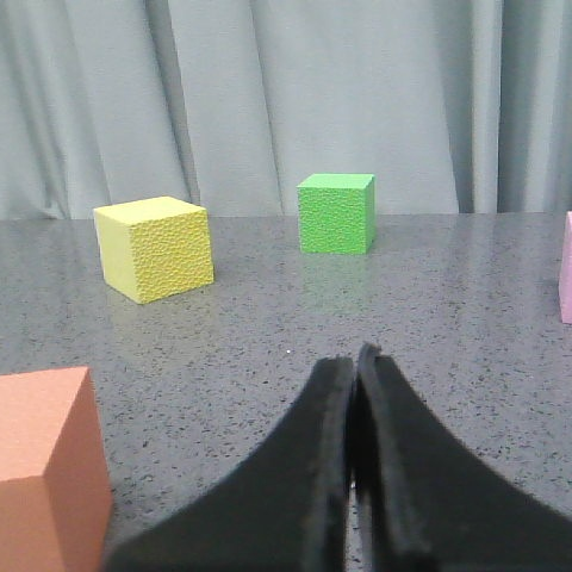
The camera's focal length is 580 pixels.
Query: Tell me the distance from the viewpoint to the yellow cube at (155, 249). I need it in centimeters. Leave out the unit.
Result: 41.4
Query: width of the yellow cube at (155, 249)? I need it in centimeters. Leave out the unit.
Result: 8.1
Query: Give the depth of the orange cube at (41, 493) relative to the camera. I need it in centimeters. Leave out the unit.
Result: 15.8
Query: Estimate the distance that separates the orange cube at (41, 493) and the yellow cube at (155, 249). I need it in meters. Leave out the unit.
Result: 0.272
